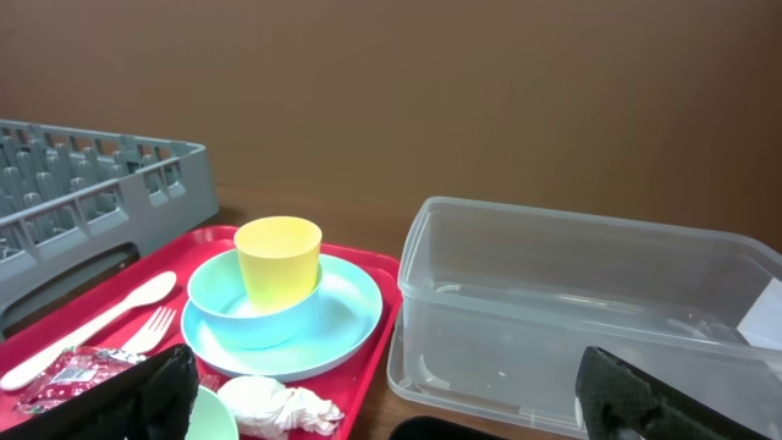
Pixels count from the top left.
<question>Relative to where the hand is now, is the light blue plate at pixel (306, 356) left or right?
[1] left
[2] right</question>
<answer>1</answer>
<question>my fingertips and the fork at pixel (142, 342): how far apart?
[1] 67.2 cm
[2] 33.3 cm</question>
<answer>2</answer>
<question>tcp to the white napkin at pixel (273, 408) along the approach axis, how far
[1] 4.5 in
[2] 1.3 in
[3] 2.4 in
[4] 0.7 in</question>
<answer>1</answer>
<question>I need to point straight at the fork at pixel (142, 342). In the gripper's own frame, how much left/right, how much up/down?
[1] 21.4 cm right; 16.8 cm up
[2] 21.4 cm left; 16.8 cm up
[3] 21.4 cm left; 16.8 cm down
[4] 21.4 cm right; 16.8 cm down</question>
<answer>3</answer>
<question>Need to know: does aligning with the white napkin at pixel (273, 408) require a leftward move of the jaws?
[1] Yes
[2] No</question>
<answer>1</answer>
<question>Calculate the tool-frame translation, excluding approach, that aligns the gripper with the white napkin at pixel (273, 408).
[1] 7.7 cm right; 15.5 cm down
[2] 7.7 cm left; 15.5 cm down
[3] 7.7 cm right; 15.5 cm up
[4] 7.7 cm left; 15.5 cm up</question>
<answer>2</answer>
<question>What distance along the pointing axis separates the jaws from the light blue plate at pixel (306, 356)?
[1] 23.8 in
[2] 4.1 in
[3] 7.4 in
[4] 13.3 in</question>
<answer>3</answer>
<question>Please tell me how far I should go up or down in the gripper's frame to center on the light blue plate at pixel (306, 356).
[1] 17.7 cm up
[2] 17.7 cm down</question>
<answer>2</answer>
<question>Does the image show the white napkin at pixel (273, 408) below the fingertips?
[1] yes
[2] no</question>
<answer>1</answer>
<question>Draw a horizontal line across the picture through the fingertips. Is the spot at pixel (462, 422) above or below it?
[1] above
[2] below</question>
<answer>2</answer>
